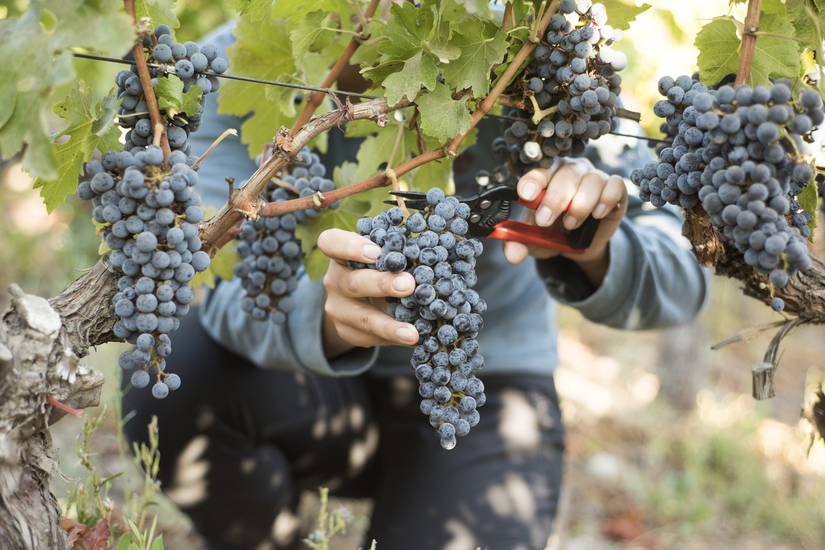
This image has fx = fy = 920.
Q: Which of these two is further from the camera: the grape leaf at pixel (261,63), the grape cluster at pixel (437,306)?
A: The grape leaf.
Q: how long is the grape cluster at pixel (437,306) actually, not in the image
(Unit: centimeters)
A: ~16.8 centimeters.
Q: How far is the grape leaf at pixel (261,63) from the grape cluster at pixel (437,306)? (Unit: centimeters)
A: ~29.0 centimeters.
